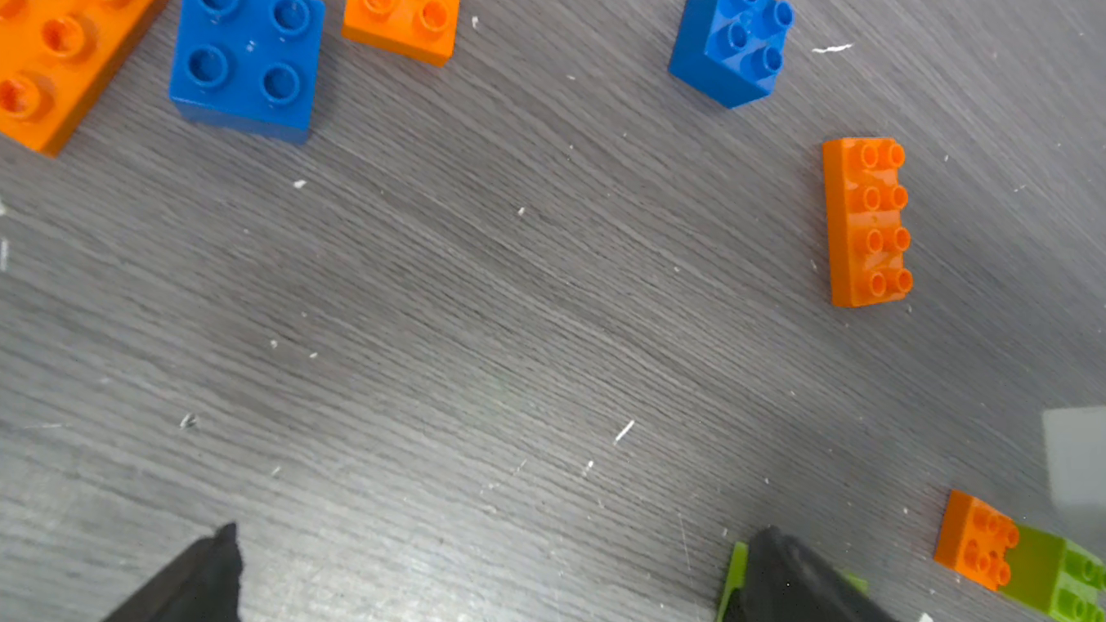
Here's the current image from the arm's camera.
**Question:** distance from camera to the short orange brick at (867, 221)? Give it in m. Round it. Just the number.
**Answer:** 0.22

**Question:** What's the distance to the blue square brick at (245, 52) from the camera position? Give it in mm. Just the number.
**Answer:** 131

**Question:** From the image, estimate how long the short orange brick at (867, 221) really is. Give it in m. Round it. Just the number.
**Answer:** 0.06

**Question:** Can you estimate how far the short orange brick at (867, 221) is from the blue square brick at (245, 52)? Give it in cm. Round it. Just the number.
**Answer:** 23

